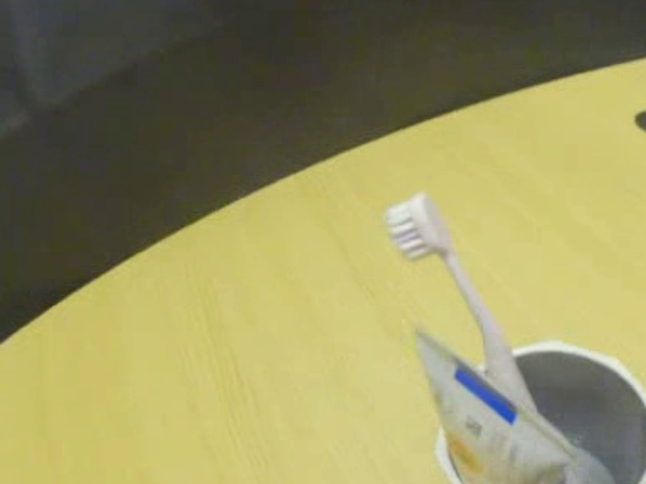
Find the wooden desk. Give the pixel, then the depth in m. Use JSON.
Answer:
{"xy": [160, 437], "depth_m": 0.363}

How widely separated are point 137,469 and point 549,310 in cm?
32.5

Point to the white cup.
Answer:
(564, 479)

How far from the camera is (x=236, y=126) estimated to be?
0.534m

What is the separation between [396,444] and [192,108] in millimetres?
394

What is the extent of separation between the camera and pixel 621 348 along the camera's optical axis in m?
0.293

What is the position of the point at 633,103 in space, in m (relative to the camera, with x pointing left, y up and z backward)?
(-0.328, 0.195, -0.523)

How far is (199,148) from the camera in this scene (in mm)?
536

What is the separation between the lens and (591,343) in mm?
304

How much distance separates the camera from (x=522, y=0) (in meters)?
0.504

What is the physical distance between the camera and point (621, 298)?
0.324 m

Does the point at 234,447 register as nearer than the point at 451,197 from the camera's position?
Yes

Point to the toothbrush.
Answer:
(463, 294)

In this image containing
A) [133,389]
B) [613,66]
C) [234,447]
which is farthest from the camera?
[613,66]

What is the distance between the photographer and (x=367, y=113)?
1.834 feet

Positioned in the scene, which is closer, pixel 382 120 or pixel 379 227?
pixel 379 227

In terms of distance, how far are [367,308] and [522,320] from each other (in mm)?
113

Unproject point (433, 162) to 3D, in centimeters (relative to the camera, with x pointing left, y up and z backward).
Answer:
(-10.3, 8.9, -51.8)

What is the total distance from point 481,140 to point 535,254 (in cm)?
19.6

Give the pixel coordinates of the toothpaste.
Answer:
[492,437]

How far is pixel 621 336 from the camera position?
0.984 feet
